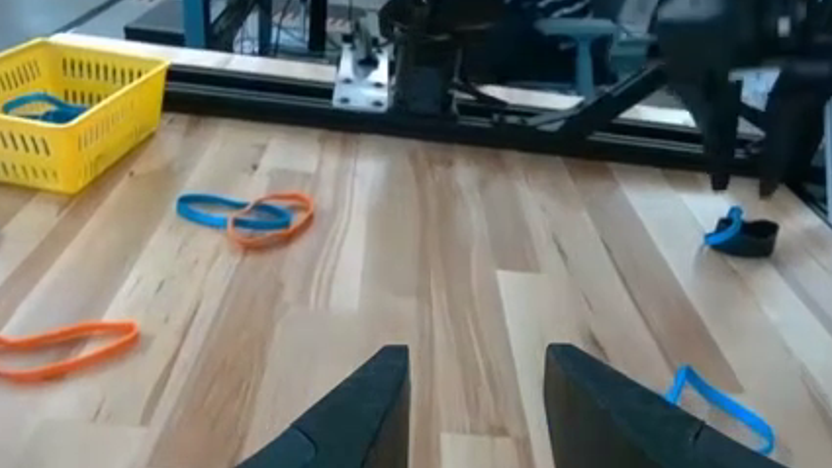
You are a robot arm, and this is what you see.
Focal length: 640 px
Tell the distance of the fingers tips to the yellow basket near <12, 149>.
approx. 41.5 cm
